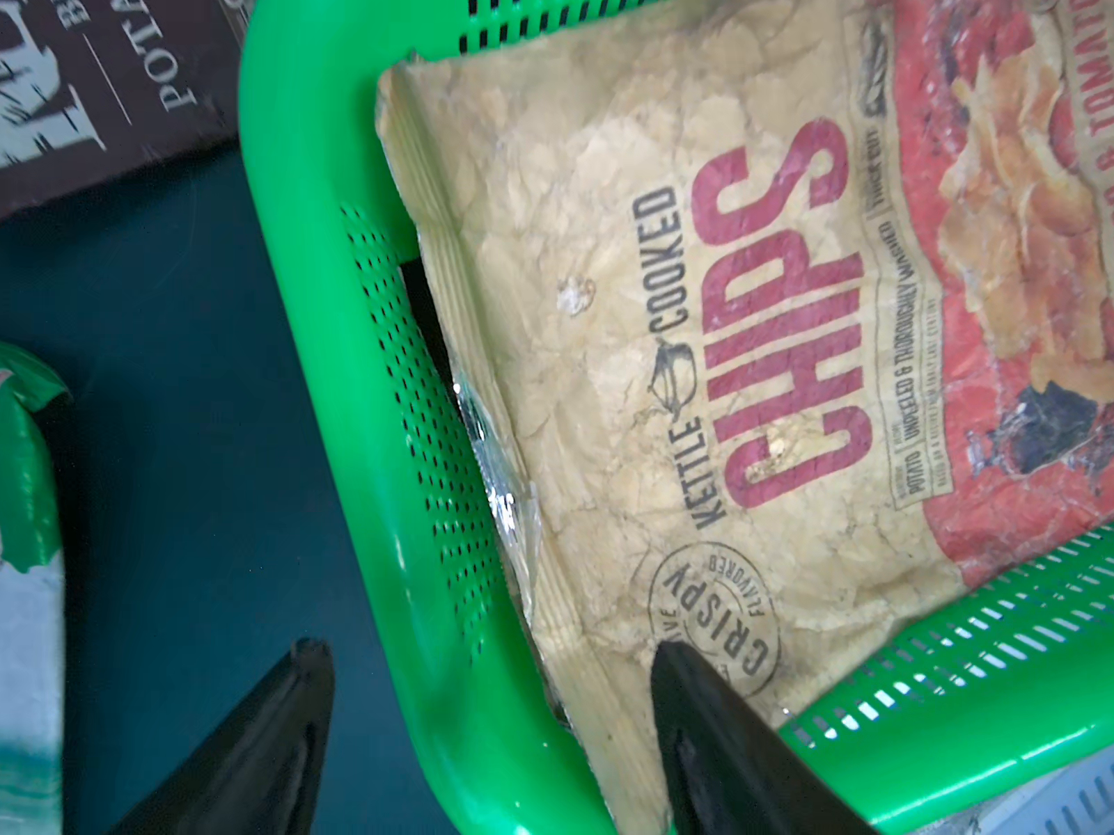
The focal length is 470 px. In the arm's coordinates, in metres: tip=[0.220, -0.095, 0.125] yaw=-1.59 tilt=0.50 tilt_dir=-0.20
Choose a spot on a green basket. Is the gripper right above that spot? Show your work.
Green basket: pixel (1027, 676)
Where the gripper would land: (476, 579)
Offset right in the image ≈ 0.155 m
Offset up in the image ≈ -0.022 m
Image right, in the arm's axes = (cos(yaw), sin(yaw)) = (cos(-1.59), sin(-1.59)) = (-0.019, -1.000)
Image up, in the arm's axes = (-sin(yaw), cos(yaw)) = (1.000, -0.019)
Move = offset right · image right + offset up · image up = 0.155 · (-0.019, -1.000) + (-0.022) · (1.000, -0.019) = (-0.025, -0.155) m
Goal = tip + move = (0.220, -0.095) + (-0.025, -0.155) = (0.195, -0.250) m
Length of the move = √((-0.025)² + (-0.155)²) = 0.157 m
Lined up (within 0.02 m)? 0.157 ≥ 0.02, so no
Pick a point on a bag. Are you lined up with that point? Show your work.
Bag: pixel (795, 233)
Where the gripper would land: (476, 579)
Offset right in the image ≈ 0.092 m
Offset up in the image ≈ 0.098 m
Image right, in the arm's axes = (cos(yaw), sin(yaw)) = (cos(-1.59), sin(-1.59)) = (-0.019, -1.000)
Image up, in the arm's axes = (-sin(yaw), cos(yaw)) = (1.000, -0.019)
Move = offset right · image right + offset up · image up = 0.092 · (-0.019, -1.000) + 0.098 · (1.000, -0.019) = (0.096, -0.094) m
Goal = tip + move = (0.220, -0.095) + (0.096, -0.094) = (0.316, -0.189) m
Length of the move = √(0.096² + (-0.094)²) = 0.134 m
Lined up (within 0.02 m)? 0.134 ≥ 0.02, so no
